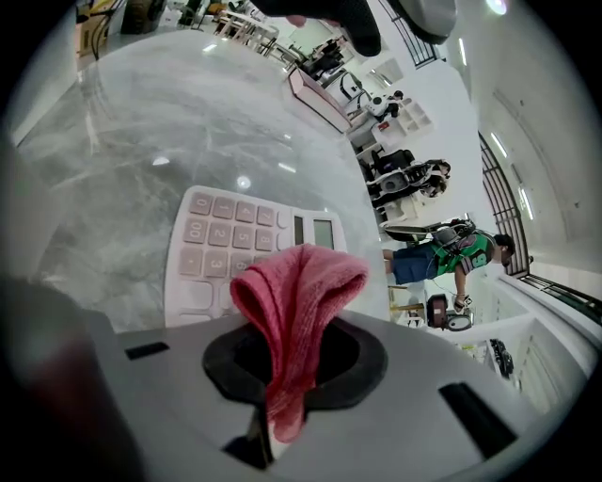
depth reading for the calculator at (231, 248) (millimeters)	100
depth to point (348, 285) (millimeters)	71
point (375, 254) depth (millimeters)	325
